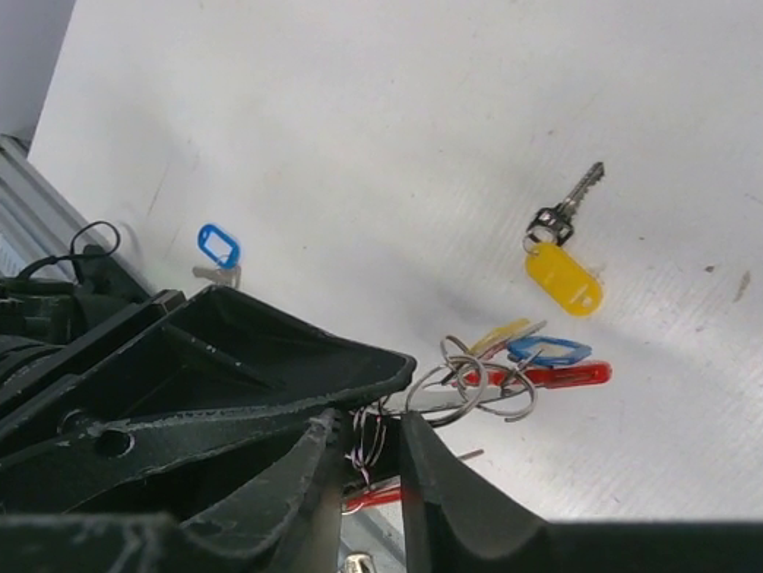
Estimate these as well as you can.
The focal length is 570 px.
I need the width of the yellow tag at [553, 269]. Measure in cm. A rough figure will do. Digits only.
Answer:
2
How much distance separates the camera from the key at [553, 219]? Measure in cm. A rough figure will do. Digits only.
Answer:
31
